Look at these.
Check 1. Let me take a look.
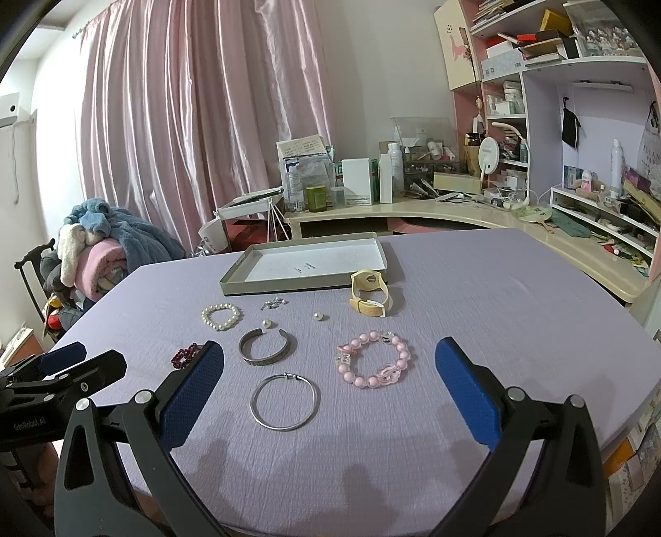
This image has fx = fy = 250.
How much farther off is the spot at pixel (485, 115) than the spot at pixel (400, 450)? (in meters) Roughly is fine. 0.67m
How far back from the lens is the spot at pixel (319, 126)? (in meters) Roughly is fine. 1.11m
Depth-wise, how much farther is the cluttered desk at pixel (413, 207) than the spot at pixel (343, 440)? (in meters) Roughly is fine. 0.73m
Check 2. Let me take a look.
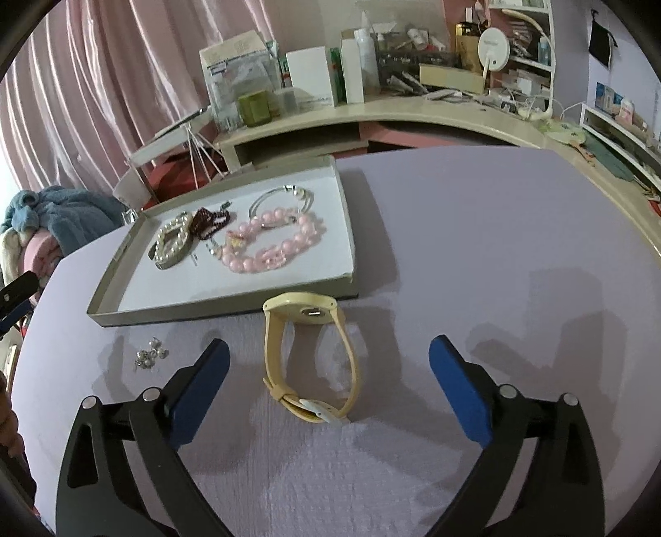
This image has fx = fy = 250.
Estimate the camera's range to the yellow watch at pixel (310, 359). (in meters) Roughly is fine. 0.16m
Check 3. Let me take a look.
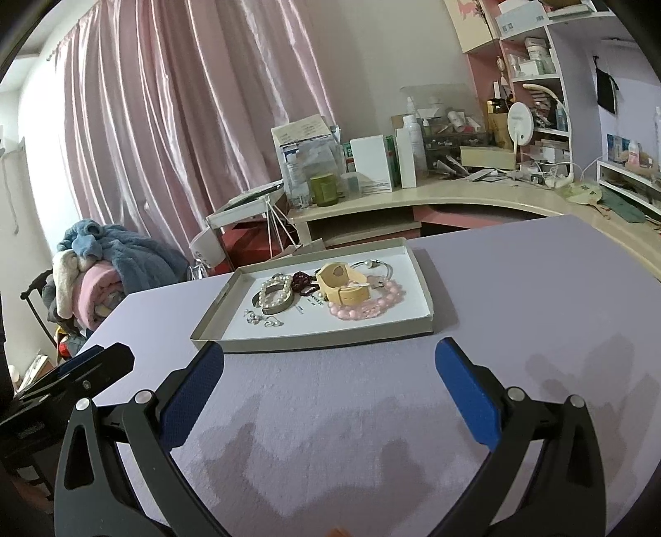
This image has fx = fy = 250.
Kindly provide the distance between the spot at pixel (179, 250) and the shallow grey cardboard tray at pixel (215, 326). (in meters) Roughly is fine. 1.06m
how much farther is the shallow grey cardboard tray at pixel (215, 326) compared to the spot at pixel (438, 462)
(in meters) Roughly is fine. 0.21m
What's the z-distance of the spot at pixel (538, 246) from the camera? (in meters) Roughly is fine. 0.32m
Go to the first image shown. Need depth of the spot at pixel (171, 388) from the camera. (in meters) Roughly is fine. 0.07m
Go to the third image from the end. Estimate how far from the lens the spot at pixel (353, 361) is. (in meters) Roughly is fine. 0.27m
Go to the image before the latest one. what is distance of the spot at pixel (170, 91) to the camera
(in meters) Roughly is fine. 0.63m
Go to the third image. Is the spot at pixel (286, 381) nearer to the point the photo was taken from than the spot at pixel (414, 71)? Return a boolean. true
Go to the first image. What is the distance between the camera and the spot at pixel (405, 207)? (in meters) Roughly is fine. 0.92m
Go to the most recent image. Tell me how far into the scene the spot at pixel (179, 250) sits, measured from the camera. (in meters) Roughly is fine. 1.17m
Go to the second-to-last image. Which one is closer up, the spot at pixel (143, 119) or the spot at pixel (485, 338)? the spot at pixel (485, 338)
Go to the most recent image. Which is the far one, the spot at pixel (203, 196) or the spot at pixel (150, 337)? the spot at pixel (203, 196)
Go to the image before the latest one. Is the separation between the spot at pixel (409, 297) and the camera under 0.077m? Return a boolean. false
